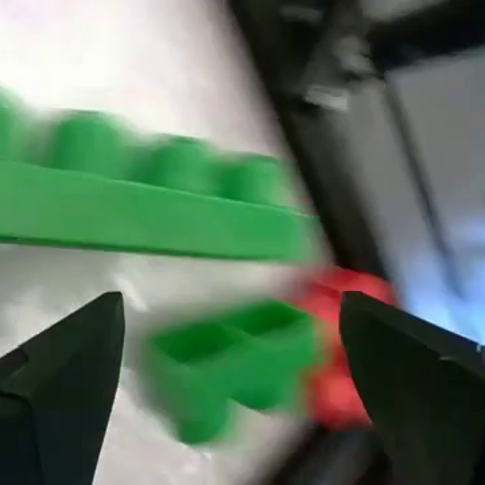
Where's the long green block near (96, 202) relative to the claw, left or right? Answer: left
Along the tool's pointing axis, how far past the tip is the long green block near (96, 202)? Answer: 29 mm
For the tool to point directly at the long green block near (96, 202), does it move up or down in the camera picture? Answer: up
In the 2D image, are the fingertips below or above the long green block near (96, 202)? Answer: below
